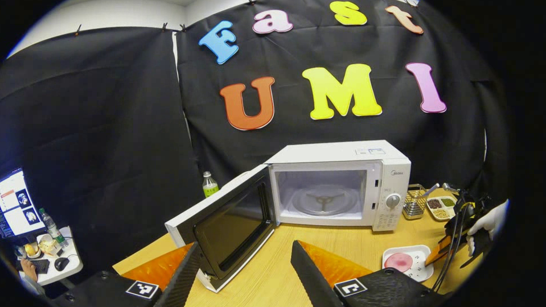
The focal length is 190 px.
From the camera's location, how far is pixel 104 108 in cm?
58.3

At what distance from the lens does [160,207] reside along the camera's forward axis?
2.695ft

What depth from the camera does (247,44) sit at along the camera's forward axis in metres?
0.817

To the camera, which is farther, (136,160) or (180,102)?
(180,102)

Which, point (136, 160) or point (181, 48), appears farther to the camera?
point (181, 48)

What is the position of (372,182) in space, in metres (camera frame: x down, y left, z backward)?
(0.081, -0.265, -0.426)

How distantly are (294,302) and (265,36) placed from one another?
1.182m

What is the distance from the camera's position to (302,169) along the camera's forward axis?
1.558 ft

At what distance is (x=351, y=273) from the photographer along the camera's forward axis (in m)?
0.081

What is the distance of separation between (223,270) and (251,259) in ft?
0.358

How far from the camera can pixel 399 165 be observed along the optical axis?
363 millimetres

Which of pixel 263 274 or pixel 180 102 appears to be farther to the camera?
pixel 180 102

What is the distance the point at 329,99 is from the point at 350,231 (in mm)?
631

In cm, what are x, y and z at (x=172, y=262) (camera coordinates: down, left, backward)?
(8.3, 6.5, -8.7)

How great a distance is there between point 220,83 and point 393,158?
883mm

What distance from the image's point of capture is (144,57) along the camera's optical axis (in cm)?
71.4

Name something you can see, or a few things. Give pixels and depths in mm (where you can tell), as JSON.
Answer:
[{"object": "white microwave", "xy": [337, 156], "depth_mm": 485}, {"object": "monitor", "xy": [9, 202]}, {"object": "green bottle", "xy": [210, 183], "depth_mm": 631}]

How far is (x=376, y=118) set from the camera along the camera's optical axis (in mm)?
735
